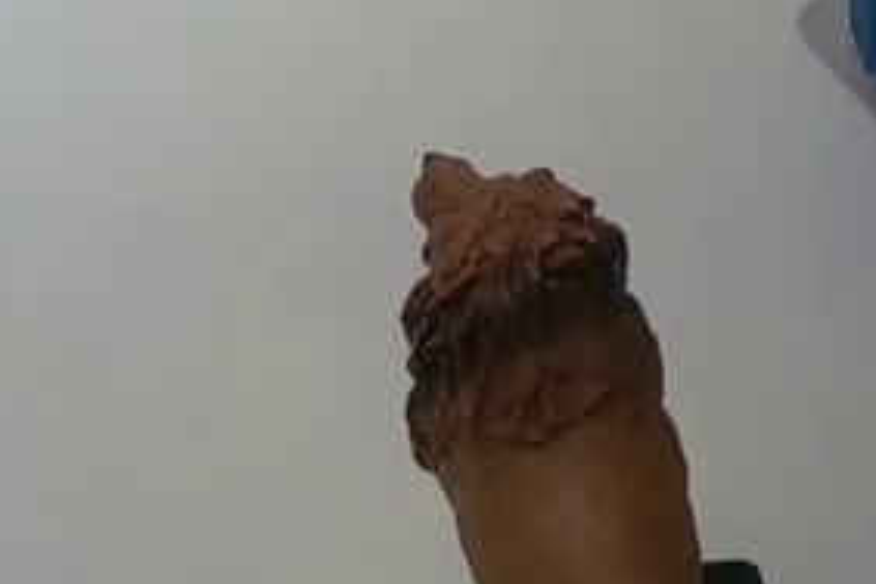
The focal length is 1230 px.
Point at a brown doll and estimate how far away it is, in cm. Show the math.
Location: (538, 420)
Endpoints: (457, 531), (684, 478)
Span in the image = √((684 - 457)² + (531 - 478)²) = 233 px
Real span ≈ 2.8 cm
Distance from the camera = focal length · real span / span in the image = 1230 · 2.8 / 233 = 14.8 cm
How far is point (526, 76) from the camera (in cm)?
27.6
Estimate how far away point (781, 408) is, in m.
0.216
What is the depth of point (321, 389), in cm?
22.5
